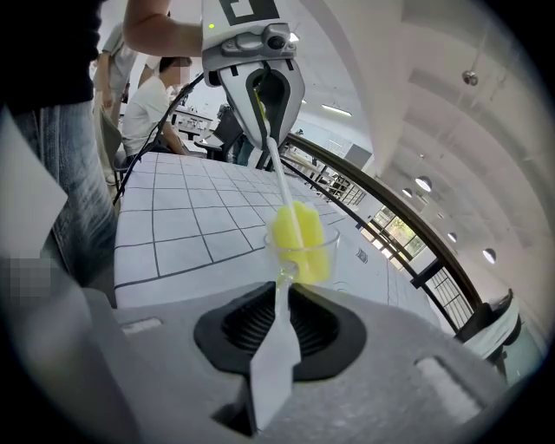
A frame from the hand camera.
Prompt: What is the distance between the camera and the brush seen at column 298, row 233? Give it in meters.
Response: 0.12

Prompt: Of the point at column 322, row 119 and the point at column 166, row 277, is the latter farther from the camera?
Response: No

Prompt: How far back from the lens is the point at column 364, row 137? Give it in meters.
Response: 3.47

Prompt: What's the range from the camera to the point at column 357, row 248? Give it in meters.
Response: 0.42

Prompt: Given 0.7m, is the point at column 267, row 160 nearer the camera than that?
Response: No

